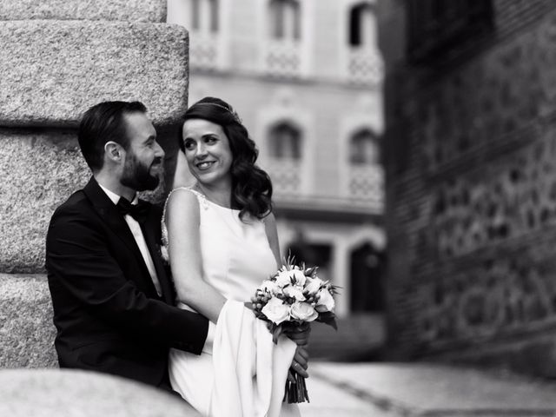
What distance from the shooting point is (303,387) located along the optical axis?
4.93m

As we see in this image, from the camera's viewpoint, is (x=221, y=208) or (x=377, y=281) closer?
(x=221, y=208)

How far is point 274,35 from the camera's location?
42.7 meters

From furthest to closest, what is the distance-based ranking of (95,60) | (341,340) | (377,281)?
(377,281), (341,340), (95,60)

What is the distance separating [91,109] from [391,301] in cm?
1345

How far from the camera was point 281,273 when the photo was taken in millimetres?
4906

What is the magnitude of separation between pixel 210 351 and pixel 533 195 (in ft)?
32.9

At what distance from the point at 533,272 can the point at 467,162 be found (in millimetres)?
2130

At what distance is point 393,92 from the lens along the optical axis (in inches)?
729

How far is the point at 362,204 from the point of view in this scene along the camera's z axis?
42281 millimetres

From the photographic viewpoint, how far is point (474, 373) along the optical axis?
1443 centimetres

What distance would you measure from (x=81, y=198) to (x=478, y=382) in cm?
909

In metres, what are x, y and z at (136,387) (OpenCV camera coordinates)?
(-0.30, 0.38, 2.97)

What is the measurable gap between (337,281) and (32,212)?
3601cm

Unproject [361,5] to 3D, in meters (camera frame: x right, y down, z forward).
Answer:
(2.62, -6.33, 43.31)

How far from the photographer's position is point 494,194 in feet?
50.3

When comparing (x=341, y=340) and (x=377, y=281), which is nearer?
(x=341, y=340)

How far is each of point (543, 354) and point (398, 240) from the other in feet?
14.2

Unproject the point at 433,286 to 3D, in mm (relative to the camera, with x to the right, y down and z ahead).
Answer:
(1879, 942, 16812)

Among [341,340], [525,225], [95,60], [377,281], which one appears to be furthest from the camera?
[377,281]

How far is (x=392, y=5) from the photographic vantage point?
19062 mm

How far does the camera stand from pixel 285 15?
42.8 m

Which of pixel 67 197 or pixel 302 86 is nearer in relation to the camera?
pixel 67 197
